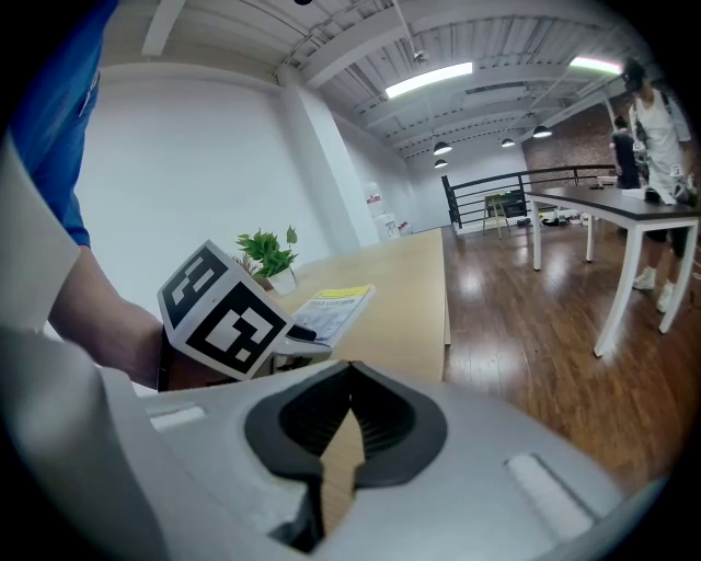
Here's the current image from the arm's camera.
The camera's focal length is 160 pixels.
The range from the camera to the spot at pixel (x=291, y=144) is one hundred thirty centimetres.
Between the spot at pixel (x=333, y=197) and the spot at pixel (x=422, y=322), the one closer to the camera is the spot at pixel (x=422, y=322).
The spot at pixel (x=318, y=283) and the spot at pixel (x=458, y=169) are six hundred twenty-nine centimetres apart.
